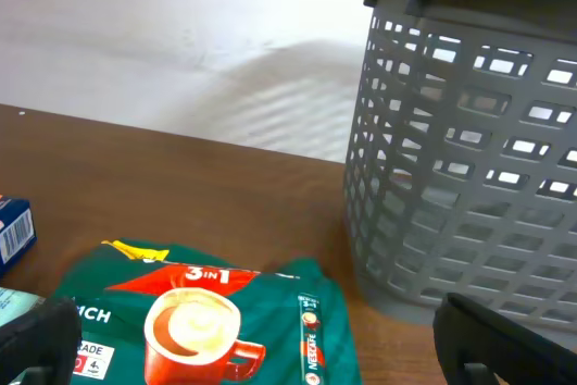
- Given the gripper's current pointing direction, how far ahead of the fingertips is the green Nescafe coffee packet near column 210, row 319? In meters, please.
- ~0.093 metres
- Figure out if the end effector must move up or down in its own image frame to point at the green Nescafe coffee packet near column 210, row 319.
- down
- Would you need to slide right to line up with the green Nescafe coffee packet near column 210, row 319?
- no
